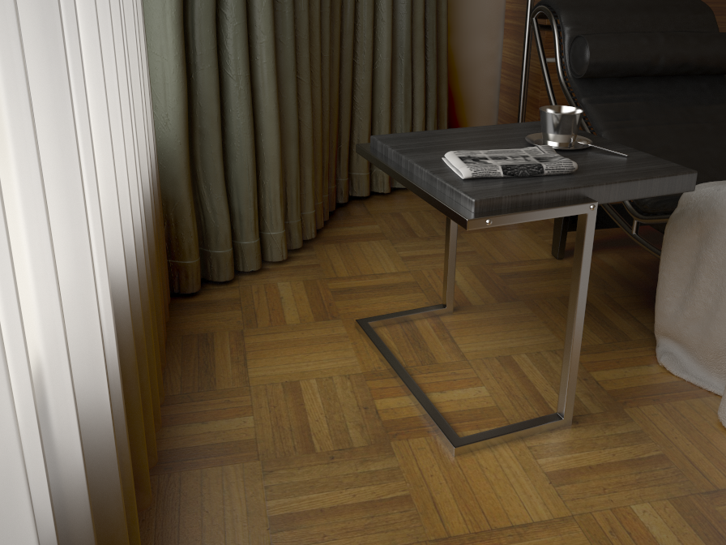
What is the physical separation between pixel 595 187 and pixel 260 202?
1.11 m

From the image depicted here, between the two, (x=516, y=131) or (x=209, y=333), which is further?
(x=209, y=333)

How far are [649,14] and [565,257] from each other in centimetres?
83

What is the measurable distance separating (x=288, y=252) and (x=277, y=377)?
728mm

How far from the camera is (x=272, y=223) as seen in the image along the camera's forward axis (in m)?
2.18

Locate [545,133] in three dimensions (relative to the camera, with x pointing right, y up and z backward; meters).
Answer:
(0.41, 0.31, -1.58)

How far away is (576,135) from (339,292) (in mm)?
827

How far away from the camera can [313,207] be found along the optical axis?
2.36 meters

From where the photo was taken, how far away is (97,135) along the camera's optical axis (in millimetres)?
984

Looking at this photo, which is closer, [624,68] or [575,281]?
[575,281]

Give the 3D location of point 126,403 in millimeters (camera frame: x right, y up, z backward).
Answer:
(-373, -205, -1164)

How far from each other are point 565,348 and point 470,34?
2089mm

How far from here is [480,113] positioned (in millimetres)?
3321

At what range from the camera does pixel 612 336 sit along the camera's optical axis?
6.12 ft

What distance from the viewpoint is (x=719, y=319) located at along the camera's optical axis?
157cm

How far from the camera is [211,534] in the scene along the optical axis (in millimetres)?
1260

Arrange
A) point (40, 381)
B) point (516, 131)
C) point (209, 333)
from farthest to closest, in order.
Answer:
1. point (209, 333)
2. point (516, 131)
3. point (40, 381)

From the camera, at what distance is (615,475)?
4.56 ft

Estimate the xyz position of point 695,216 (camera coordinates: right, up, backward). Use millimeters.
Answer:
(755, 128, -1611)

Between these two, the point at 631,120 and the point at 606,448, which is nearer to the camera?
the point at 606,448

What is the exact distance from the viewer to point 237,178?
2.05 metres

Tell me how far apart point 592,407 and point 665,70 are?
3.72 feet

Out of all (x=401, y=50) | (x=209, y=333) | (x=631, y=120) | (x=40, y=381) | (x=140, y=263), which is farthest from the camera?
(x=401, y=50)
